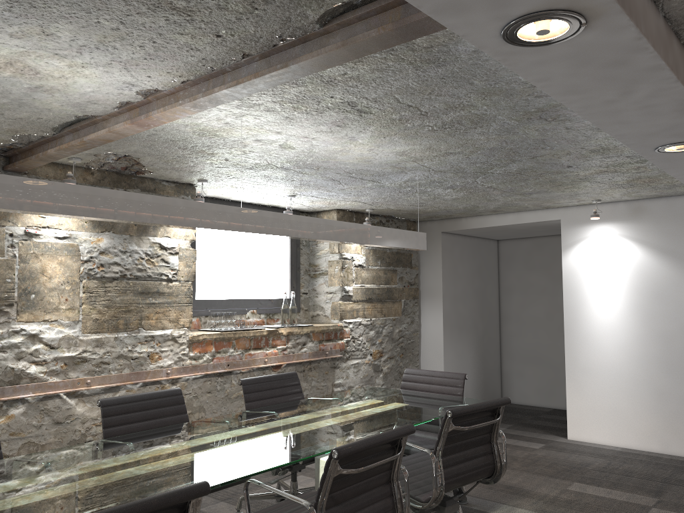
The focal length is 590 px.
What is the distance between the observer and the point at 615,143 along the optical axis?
10.5 ft

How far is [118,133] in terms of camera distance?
2624mm

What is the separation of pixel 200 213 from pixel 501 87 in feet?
4.35

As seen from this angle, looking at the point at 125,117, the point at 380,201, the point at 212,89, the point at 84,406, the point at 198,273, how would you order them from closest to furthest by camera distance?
the point at 212,89, the point at 125,117, the point at 84,406, the point at 198,273, the point at 380,201

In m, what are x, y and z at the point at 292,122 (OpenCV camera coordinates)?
(-0.23, -0.63, 2.78)

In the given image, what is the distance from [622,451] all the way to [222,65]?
4.68 m

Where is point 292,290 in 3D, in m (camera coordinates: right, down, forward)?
(-0.46, 0.32, 5.55)

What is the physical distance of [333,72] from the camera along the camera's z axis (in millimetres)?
2152

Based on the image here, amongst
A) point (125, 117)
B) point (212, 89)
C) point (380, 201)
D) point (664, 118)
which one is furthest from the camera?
point (380, 201)

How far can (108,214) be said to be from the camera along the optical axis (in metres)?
2.19

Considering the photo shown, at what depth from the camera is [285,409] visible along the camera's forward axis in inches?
130

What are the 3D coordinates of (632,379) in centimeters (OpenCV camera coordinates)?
(250, 106, 511)

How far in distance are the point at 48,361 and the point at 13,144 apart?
4.11 feet

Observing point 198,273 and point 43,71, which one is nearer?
point 43,71

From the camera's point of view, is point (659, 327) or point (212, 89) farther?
point (659, 327)

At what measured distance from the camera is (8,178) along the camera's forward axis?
193cm

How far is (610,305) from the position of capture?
17.2 feet

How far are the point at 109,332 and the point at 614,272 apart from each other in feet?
13.7

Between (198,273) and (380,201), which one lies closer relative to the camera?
(198,273)

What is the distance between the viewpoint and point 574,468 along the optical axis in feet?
14.9

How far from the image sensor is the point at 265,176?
158 inches

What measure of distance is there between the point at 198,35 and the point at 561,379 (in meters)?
6.21

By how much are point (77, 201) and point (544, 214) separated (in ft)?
15.1
